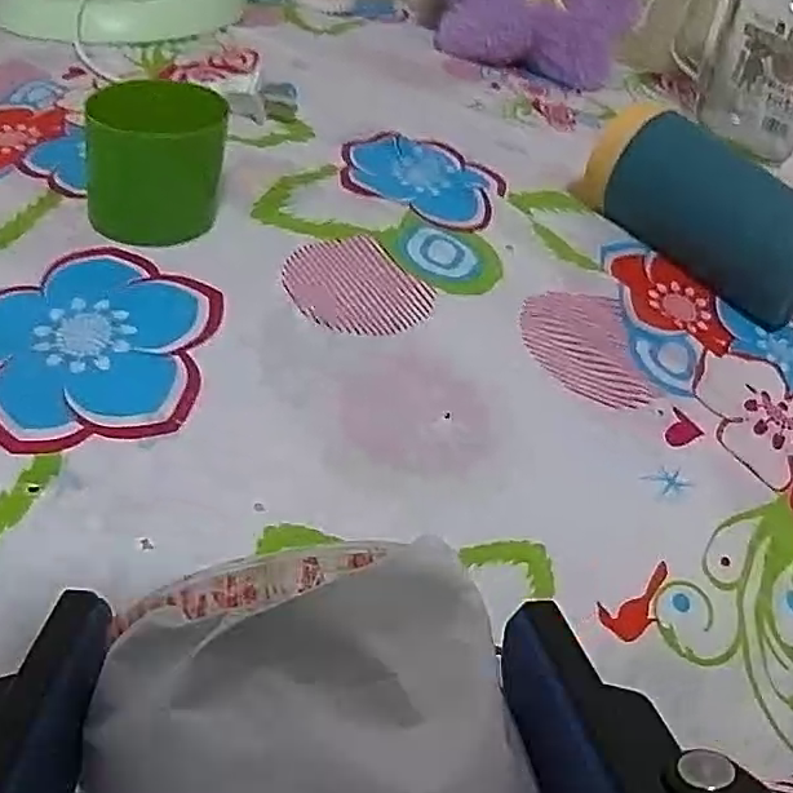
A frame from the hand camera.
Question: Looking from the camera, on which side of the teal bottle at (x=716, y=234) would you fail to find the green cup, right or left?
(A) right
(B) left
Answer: A

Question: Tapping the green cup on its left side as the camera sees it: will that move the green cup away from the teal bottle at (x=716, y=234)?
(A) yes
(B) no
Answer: B

